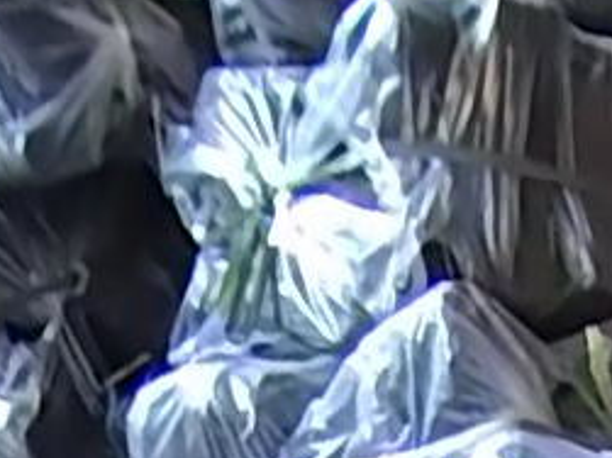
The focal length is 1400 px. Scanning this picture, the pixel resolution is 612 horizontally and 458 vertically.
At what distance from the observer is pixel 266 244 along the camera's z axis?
104.9 centimetres

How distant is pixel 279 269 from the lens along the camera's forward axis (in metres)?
1.037

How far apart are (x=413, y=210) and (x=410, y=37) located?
0.125 m

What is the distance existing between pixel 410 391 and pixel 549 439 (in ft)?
0.304

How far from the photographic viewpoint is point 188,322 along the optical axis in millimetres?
1115

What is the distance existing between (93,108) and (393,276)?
395 mm

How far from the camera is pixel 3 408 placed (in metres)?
1.130

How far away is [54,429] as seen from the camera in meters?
1.162

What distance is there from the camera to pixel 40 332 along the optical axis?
115.0 centimetres

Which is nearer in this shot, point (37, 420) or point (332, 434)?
point (332, 434)

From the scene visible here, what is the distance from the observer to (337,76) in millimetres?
1038

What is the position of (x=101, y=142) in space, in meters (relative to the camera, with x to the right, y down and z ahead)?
(-0.173, -0.073, 1.209)

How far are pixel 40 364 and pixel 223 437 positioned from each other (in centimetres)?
25.8

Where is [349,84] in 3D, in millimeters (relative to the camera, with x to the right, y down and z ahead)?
(32, -105, 1025)

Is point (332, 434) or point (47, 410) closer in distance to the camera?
point (332, 434)

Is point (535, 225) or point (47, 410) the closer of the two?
point (535, 225)

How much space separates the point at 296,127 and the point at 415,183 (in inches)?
5.48

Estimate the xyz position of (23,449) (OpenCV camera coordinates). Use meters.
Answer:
(-0.223, 0.174, 1.116)

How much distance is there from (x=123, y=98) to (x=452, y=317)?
0.452 meters

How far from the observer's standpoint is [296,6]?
1088mm

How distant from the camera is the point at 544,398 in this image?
0.872 m
